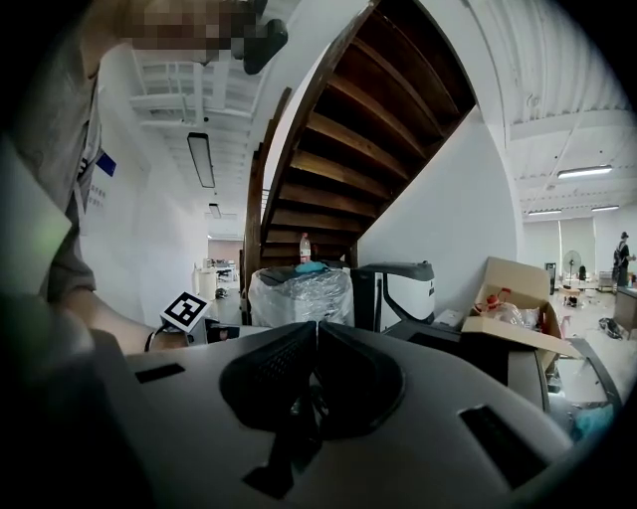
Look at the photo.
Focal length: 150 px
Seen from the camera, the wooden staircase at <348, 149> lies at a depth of 93 cm.
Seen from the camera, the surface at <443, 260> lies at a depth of 114 cm.
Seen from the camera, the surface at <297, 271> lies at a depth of 80 cm.
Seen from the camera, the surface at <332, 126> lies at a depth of 80 cm.
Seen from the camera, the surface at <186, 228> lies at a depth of 270 cm.
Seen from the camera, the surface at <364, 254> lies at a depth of 198 cm.
